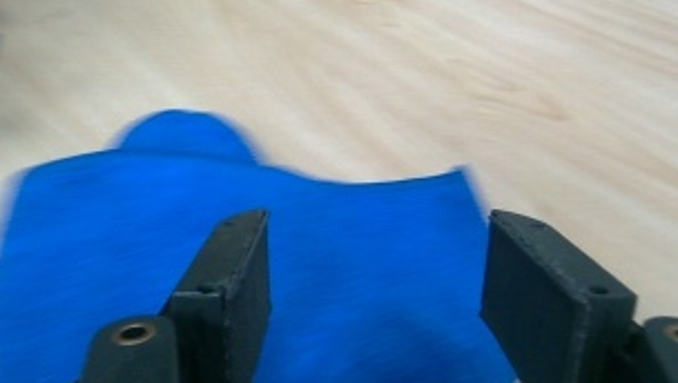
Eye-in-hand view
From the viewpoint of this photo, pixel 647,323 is 6.6 cm away.
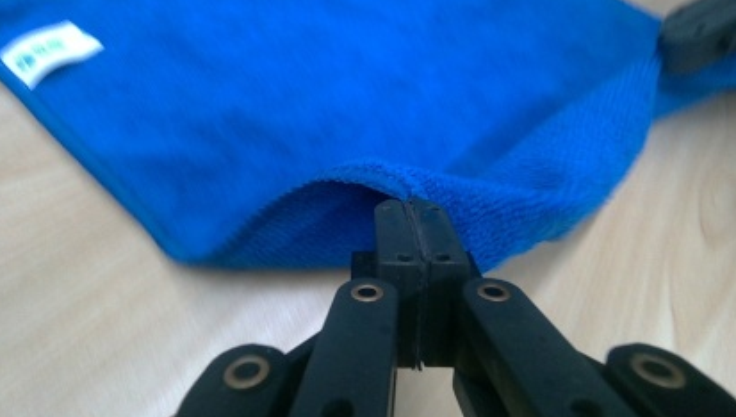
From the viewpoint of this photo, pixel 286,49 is 18.7 cm away.
